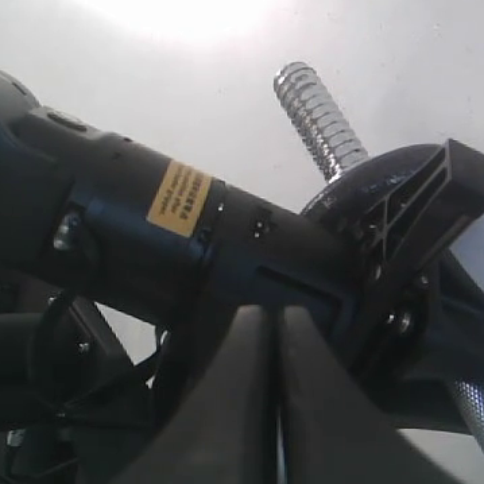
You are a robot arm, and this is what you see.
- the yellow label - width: 1.5 cm
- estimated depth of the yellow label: 21.3 cm
